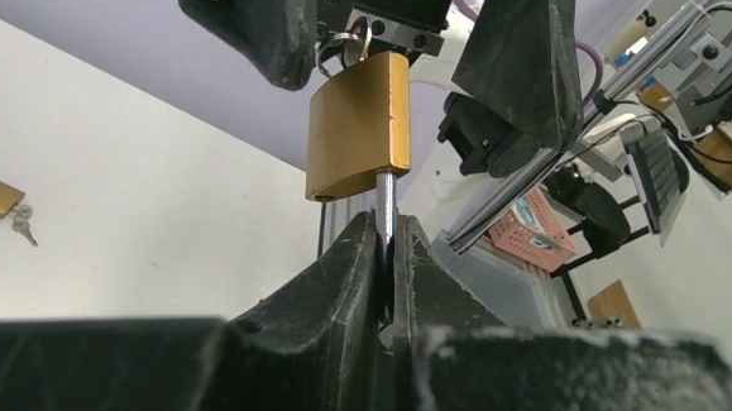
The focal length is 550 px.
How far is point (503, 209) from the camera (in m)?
1.06
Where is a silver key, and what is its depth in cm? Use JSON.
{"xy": [20, 224], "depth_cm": 57.5}
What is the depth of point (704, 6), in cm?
82.7
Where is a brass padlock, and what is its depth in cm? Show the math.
Position in the image: (359, 106)
Edge pixels: (359, 62), (359, 192)
Size in the image = 192 − 62 = 130 px
True size ≈ 3.6 cm
Distance from the camera = focal length × true size / size in the image = 550 × 3.6 / 130 = 15.2 cm
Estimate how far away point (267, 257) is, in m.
0.77
